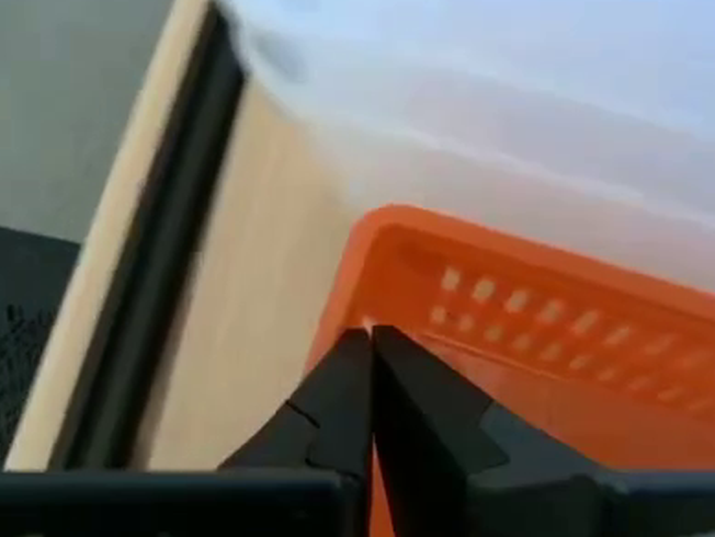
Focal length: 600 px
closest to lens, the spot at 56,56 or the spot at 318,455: The spot at 318,455
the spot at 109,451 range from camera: 0.2 meters
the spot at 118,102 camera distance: 1.2 meters
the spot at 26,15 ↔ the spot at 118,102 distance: 0.3 meters
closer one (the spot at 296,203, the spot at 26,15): The spot at 296,203
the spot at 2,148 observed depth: 1.2 meters
